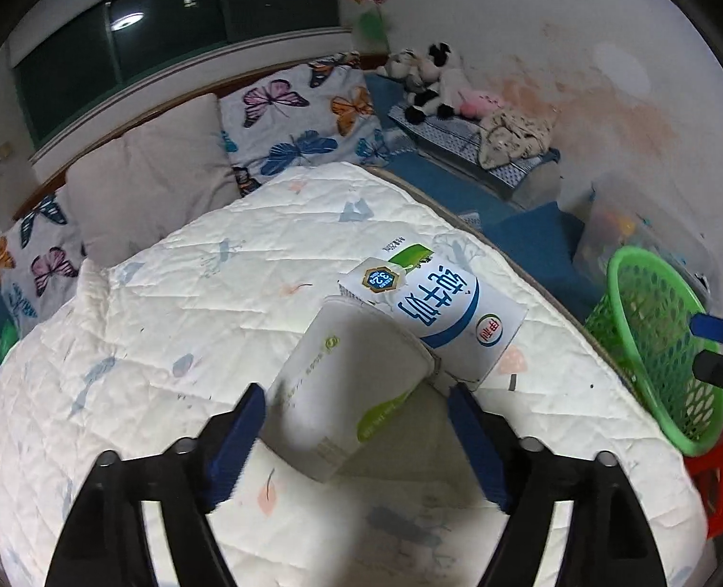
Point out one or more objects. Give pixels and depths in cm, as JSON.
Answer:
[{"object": "grey pillow", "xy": [151, 177], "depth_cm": 66.6}, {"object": "white paper cup", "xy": [351, 392], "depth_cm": 12.7}]

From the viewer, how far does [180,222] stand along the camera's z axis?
758 mm

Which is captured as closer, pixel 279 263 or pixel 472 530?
pixel 472 530

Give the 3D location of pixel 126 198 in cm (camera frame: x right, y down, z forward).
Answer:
(-70.8, -30.2, 64.7)

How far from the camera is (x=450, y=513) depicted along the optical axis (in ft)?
0.410

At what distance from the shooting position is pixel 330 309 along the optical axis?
0.152 m

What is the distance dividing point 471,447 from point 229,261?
26.8cm

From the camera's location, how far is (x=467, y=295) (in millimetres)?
170

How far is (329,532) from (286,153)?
0.950 metres

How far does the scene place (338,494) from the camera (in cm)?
13.8

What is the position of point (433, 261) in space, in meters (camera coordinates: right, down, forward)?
(0.048, -0.022, 0.191)

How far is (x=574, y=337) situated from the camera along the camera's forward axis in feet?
0.628

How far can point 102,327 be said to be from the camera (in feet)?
0.742

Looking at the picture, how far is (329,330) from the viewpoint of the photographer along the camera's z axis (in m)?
0.144

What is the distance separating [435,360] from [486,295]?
2.11 inches

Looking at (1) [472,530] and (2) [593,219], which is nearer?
(1) [472,530]

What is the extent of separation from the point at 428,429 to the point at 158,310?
260 mm

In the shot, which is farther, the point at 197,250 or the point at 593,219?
the point at 593,219
